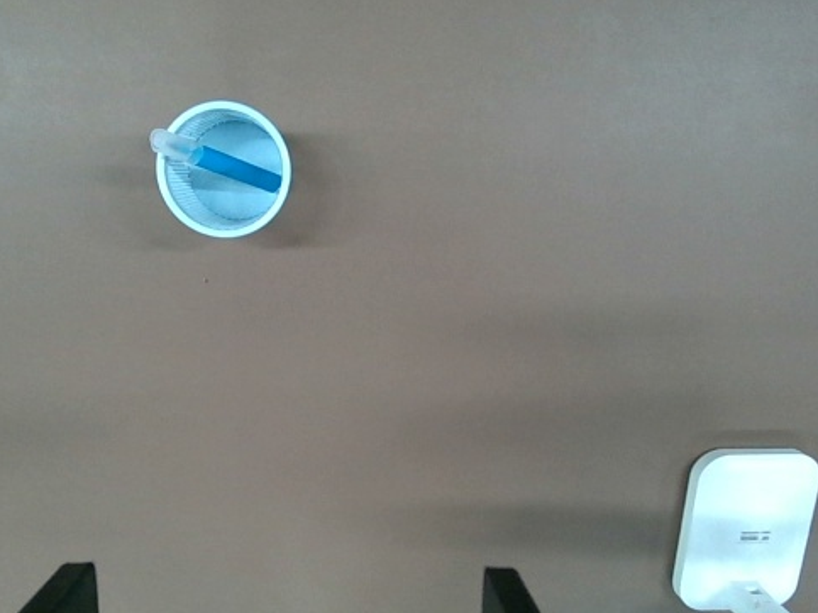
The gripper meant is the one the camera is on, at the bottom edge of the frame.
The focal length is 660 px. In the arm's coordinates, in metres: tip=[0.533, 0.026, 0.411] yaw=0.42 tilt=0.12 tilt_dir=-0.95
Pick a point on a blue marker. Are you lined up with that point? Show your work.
Blue marker: pixel (237, 170)
Spot straight below the gripper: (310, 304)
Offset right in the picture ≈ -0.051 m
Offset up in the picture ≈ 0.111 m
Picture right, in the arm's axes = (cos(yaw), sin(yaw)) = (cos(0.42), sin(0.42)) = (0.913, 0.408)
Picture up, in the arm's axes = (-sin(yaw), cos(yaw)) = (-0.408, 0.913)
Move = offset right × picture right + offset up × picture up = -0.051 × (0.913, 0.408) + 0.111 × (-0.408, 0.913) = (-0.092, 0.081) m
Target = tip + move = (0.533, 0.026) + (-0.092, 0.081) = (0.441, 0.107) m
Distance to move = √((-0.092)² + 0.081²) = 0.123 m
Lined up (within 0.02 m)? 0.123 ≥ 0.02, so no
